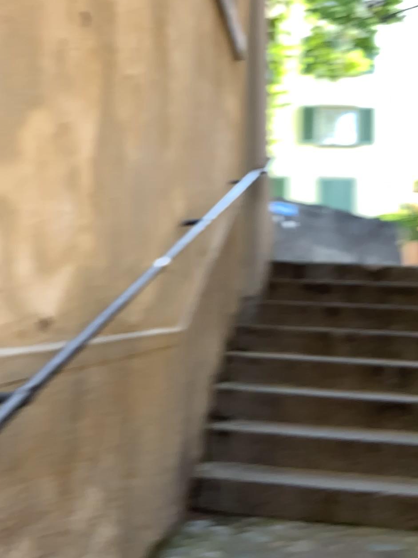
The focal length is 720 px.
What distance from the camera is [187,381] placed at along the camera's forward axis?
3217mm

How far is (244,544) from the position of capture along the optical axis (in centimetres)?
269

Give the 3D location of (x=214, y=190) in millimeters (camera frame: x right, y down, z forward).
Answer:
(29, -500, 4056)

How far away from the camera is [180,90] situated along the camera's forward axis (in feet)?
9.96

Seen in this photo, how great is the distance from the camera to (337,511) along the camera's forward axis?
3128mm

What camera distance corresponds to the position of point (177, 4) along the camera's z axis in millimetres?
2922

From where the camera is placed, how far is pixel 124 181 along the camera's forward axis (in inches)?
86.2

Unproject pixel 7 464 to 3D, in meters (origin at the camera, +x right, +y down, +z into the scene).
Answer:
(-0.39, 0.36, 1.40)

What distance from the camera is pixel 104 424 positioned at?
1998mm

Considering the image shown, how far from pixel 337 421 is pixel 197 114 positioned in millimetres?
1675

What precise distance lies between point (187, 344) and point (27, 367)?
1801mm

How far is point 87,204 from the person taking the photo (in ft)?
6.06

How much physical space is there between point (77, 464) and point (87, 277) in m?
0.46

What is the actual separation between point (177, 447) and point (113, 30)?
5.71 feet

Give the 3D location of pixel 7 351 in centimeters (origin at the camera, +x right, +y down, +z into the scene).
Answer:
(-39, 14, 138)

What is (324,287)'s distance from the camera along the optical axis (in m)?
4.93
